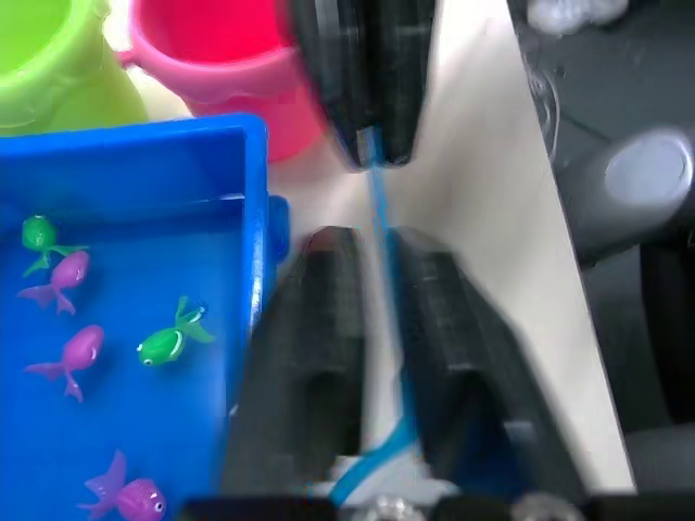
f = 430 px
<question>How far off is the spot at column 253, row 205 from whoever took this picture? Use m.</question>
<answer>0.187</answer>
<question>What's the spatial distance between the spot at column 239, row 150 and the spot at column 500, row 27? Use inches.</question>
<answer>10.3</answer>
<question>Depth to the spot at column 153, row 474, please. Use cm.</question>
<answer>19.7</answer>
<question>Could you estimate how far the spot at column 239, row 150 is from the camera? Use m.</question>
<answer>0.211</answer>
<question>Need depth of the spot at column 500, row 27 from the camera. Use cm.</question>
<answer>34.6</answer>
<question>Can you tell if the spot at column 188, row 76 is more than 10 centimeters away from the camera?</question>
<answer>Yes.</answer>
